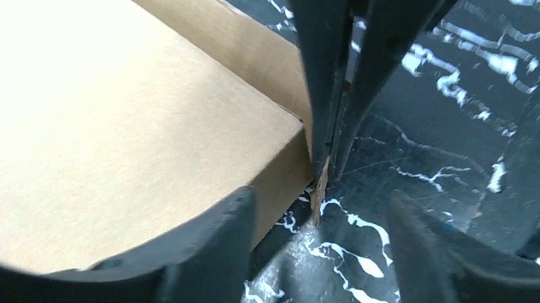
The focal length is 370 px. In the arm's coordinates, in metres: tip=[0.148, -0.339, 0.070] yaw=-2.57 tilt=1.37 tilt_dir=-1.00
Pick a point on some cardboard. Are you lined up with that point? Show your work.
Cardboard: at (124, 132)
Going straight down, the gripper lands at: (323, 236)
Gap right in the picture ≈ -0.084 m
Gap up in the picture ≈ 0.028 m
Picture right, in the arm's axes = (cos(yaw), sin(yaw)) = (cos(-2.57), sin(-2.57)) = (-0.841, -0.541)
Picture up, in the arm's axes = (-sin(yaw), cos(yaw)) = (0.541, -0.841)
Move = gap right × picture right + gap up × picture up = -0.084 × (-0.841, -0.541) + 0.028 × (0.541, -0.841) = (0.086, 0.022) m
Goal = tip + move = (0.148, -0.339) + (0.086, 0.022) = (0.234, -0.317) m
Distance to move = √(0.086² + 0.022²) = 0.089 m
Lined up (within 0.02 m)? 0.089 ≥ 0.02, so no
